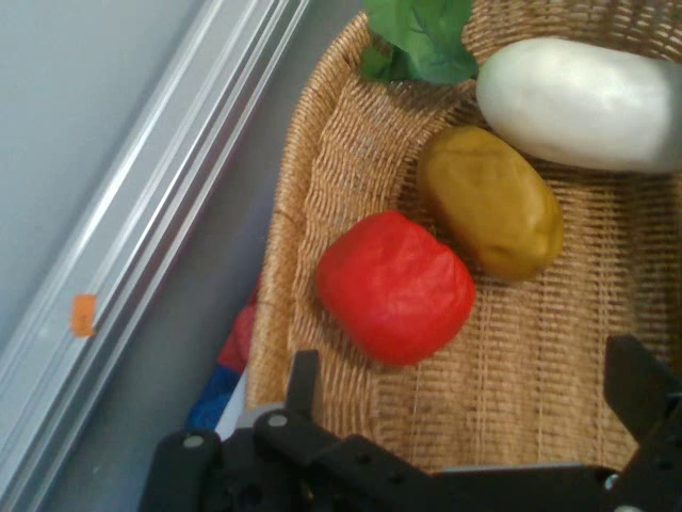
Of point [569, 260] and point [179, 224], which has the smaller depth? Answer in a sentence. That would be point [569, 260].
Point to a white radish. [581, 104]
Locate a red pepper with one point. [394, 286]
